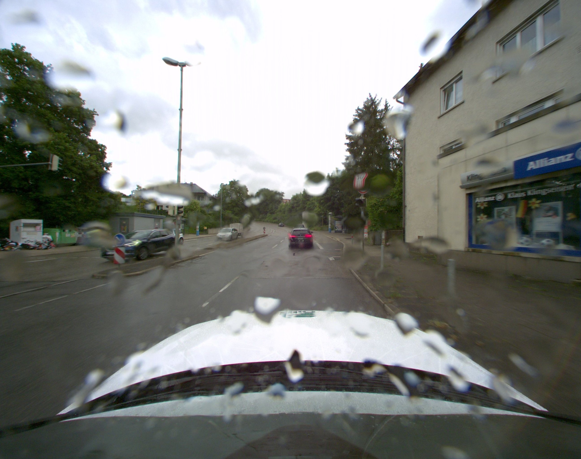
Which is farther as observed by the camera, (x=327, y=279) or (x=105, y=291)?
(x=105, y=291)

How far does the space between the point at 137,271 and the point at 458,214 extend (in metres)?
11.2

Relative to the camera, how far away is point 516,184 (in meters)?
5.45

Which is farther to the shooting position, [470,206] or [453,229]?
[453,229]

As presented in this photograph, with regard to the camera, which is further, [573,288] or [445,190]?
[445,190]

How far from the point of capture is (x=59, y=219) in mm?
20224

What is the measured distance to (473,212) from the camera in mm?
6742

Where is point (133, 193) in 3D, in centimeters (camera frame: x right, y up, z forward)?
(-3897, 840, 5258)

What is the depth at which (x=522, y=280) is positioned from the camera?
16.7 ft

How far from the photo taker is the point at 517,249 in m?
5.51

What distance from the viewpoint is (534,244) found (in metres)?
5.33

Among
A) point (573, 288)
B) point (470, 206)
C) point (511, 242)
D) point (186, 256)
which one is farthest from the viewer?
point (186, 256)

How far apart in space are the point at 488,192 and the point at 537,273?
2.45 meters

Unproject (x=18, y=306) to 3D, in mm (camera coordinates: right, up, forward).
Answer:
(-5938, -1653, 4670)

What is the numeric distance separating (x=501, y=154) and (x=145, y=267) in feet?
39.4

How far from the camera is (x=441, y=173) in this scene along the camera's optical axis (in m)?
7.71

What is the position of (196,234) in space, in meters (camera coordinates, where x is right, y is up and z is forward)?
(-16.84, -1.14, 37.45)

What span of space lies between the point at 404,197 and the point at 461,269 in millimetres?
6862

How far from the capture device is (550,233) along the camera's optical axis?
5.19 m

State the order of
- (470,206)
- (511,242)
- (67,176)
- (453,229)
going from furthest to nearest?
1. (67,176)
2. (453,229)
3. (470,206)
4. (511,242)

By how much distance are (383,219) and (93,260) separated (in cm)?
1602

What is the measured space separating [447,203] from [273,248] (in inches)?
464

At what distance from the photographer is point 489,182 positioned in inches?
234
